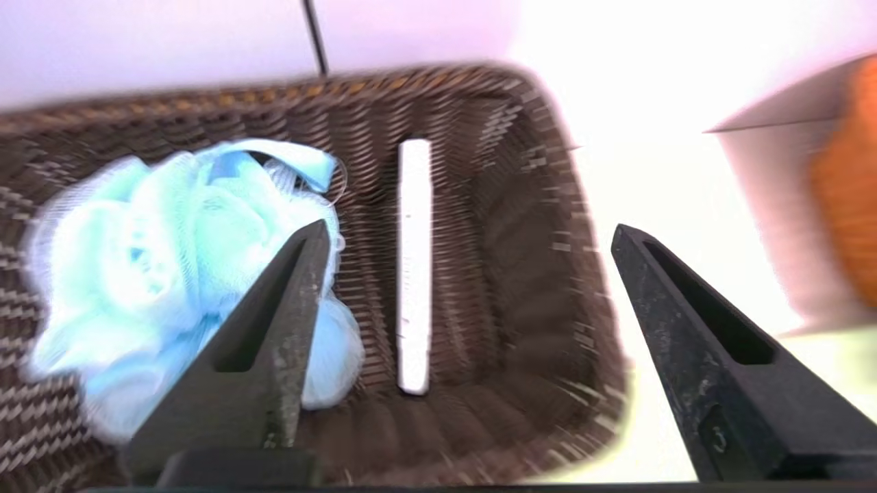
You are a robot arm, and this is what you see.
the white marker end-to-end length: 14.9 centimeters
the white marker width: 1.9 centimeters
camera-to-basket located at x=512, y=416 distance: 21.9 centimeters
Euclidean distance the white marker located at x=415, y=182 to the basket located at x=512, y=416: 13.7 centimeters
